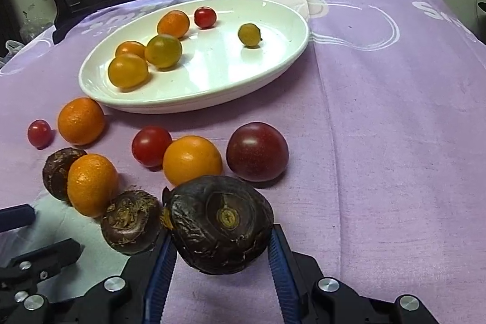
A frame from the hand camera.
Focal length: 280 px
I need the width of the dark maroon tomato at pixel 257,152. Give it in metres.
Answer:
Roughly 0.039 metres.
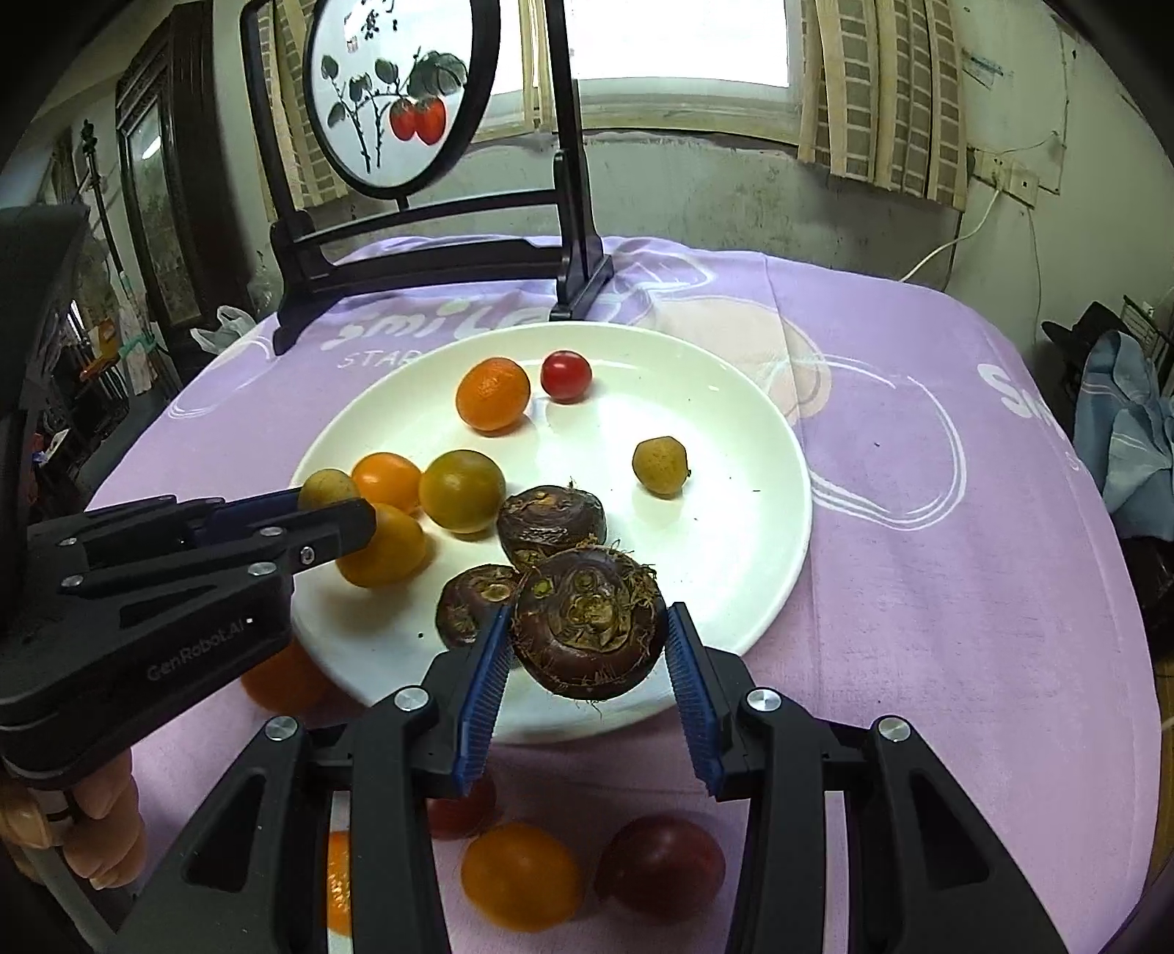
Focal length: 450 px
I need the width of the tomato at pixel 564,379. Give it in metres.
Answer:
Roughly 0.031 metres.
